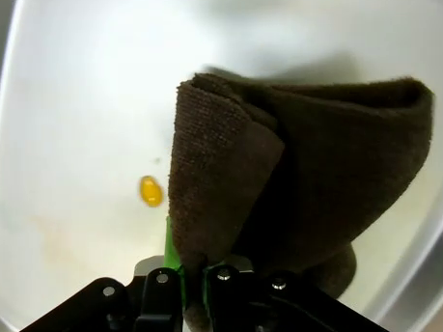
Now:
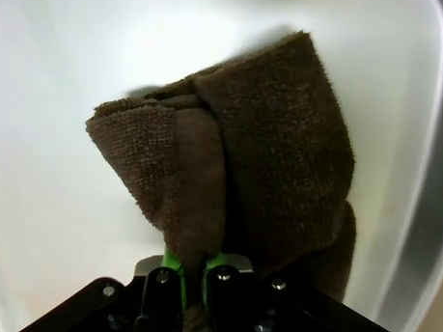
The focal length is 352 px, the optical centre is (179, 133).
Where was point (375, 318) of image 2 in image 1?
[396, 300]
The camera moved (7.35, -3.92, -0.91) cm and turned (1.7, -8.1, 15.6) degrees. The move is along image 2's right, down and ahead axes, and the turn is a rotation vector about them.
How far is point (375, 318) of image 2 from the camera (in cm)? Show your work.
Same point in image 1: (396, 300)
Lens distortion: too large to triangulate
Estimated depth ≈ 16.2 cm
